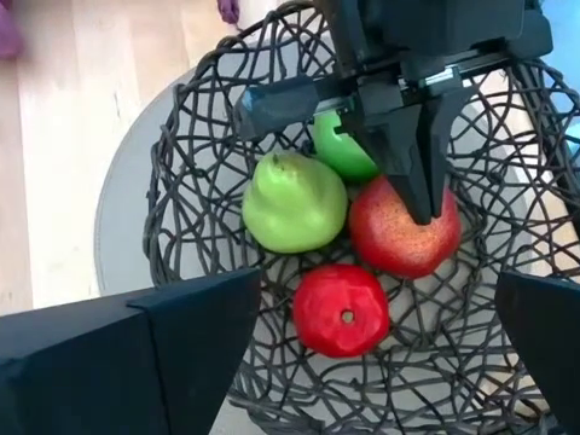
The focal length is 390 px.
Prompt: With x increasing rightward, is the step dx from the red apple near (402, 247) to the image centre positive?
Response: No.

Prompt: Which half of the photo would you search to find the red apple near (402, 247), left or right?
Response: Right.

